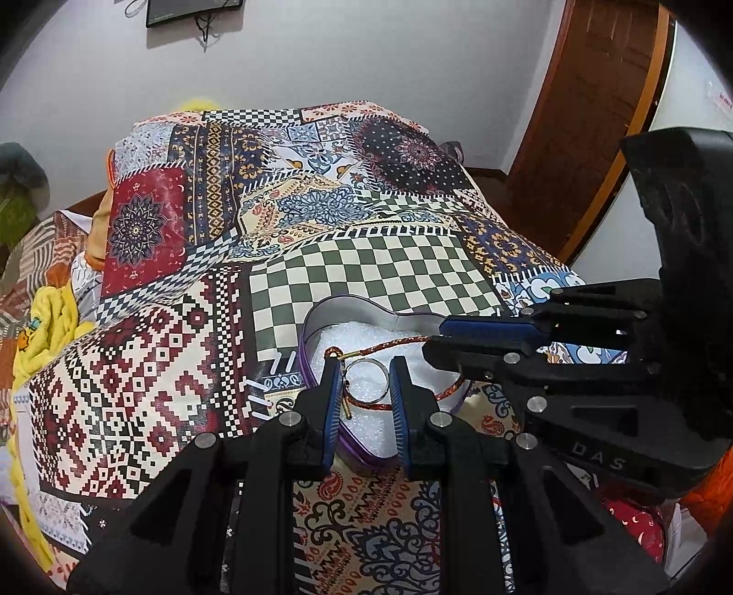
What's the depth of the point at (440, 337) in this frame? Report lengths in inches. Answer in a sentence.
The point at (440, 337) sits 5.2 in from the camera.
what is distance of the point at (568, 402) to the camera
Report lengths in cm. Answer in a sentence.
Looking through the camera, the point at (568, 402) is about 6.9 cm away.
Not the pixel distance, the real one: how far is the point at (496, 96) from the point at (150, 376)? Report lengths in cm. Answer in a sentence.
From the point at (496, 96) to the point at (150, 376) it is 205.5 cm.
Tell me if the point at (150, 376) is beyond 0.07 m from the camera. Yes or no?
yes
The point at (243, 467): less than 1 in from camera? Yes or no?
no
